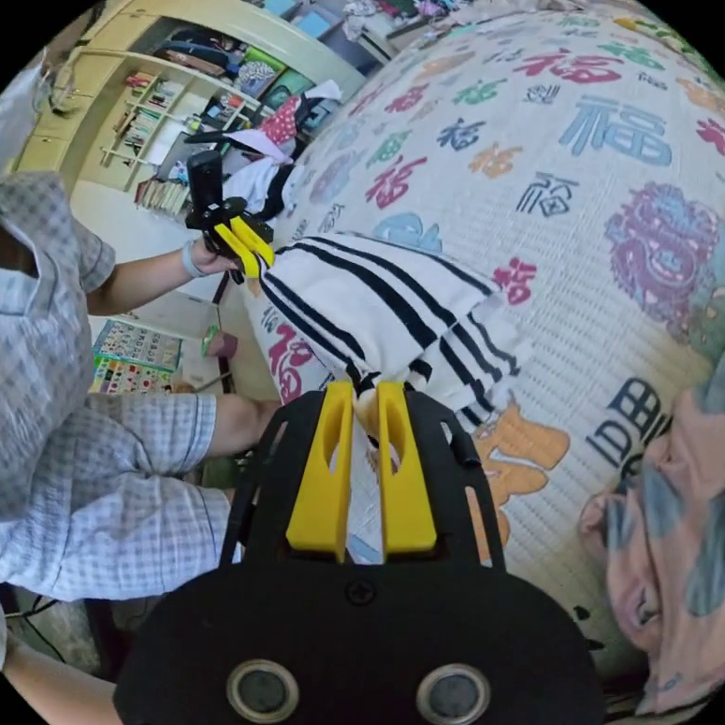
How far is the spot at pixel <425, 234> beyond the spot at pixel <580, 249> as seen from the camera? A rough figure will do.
0.12 meters
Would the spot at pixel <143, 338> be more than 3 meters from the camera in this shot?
no
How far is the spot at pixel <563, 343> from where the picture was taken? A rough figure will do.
0.16 meters
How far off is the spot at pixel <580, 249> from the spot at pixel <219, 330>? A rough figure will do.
2.16 meters
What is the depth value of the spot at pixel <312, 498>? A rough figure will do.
0.07 meters
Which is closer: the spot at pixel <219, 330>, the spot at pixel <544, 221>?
the spot at pixel <544, 221>
